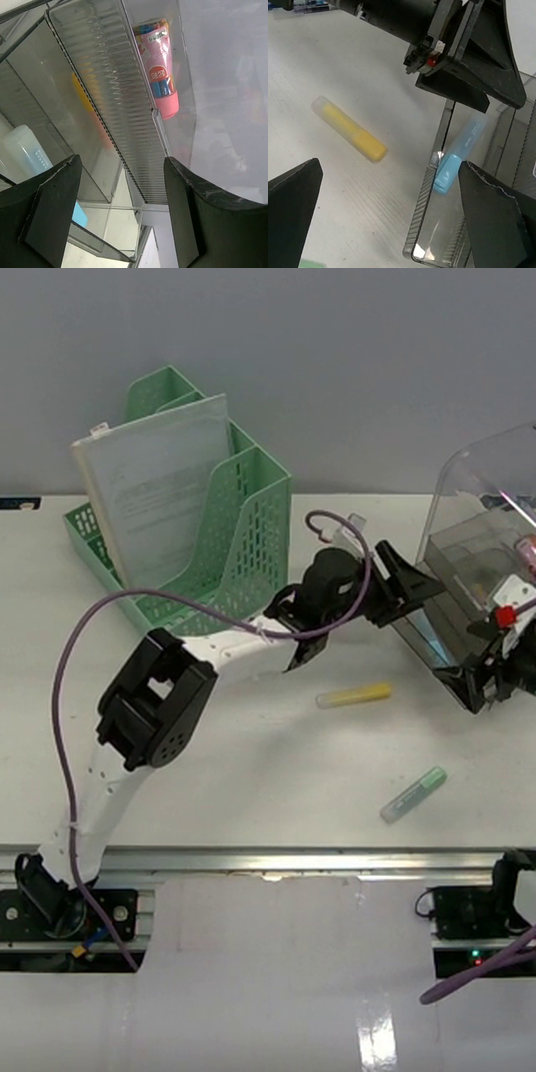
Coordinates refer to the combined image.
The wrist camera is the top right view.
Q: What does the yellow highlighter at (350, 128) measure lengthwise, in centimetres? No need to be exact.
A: ~12 cm
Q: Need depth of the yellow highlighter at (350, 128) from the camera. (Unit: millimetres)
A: ~373 mm
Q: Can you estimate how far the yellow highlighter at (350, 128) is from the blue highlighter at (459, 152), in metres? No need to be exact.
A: ~0.14 m
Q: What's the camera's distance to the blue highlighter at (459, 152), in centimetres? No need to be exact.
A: ~34 cm
